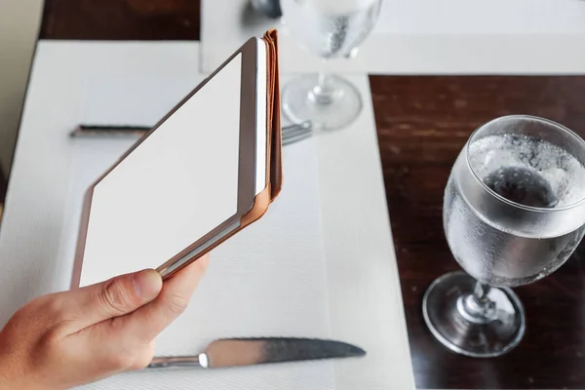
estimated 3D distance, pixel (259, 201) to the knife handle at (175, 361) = 16.8 cm.
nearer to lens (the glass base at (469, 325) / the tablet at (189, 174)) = The tablet.
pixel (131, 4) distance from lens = 91.1 cm.
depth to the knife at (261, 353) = 67.8 cm.
